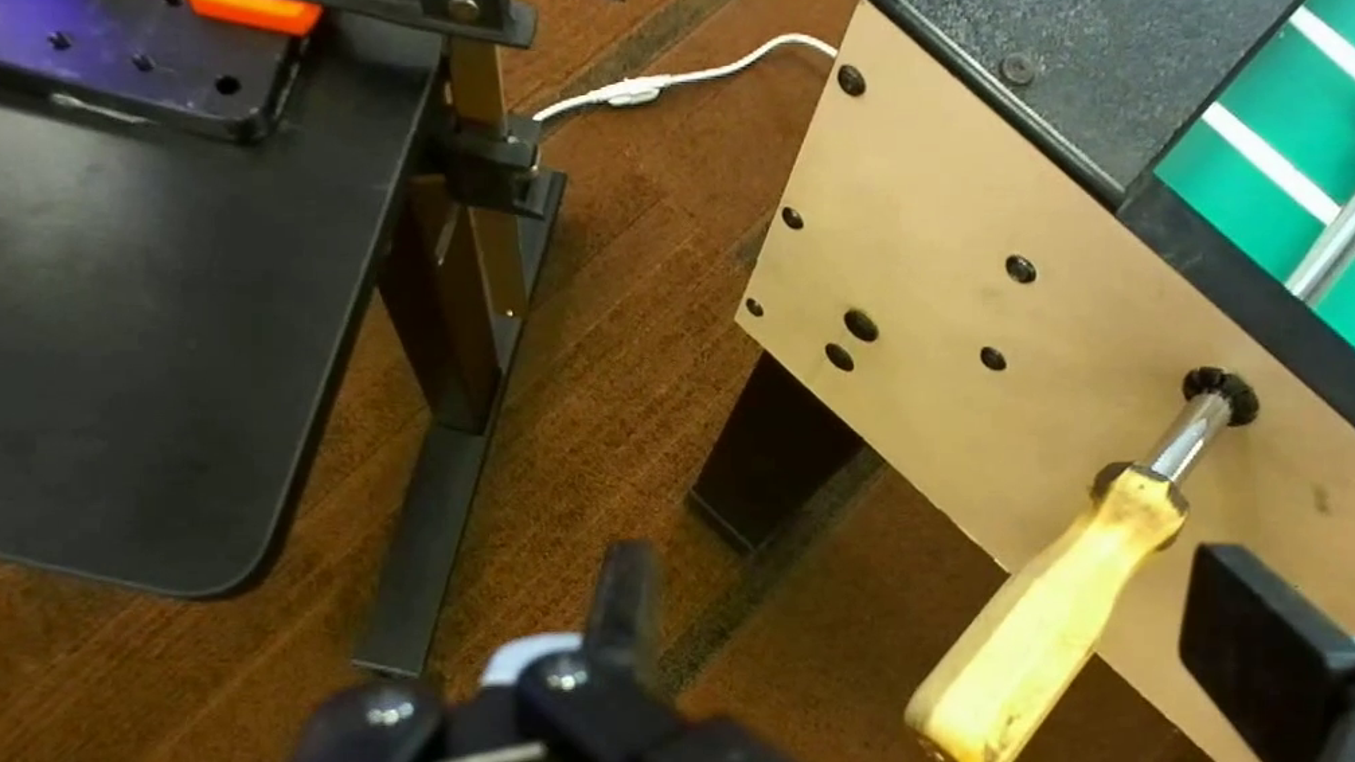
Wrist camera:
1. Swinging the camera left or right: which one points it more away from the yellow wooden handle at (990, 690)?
left
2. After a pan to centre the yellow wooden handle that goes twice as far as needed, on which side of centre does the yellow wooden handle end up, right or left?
left
